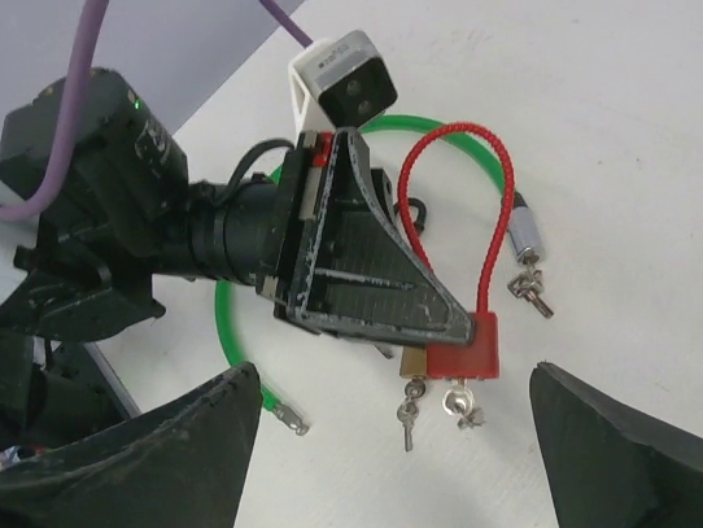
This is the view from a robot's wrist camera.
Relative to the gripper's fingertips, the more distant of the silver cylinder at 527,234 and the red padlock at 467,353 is the silver cylinder.
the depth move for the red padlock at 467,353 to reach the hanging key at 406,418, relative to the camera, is farther
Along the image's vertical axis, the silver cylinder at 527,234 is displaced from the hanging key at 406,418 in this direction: up.
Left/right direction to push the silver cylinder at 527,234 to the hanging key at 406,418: left.
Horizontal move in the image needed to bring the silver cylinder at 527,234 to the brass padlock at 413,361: left.
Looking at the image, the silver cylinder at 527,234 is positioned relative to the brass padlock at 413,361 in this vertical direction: up.
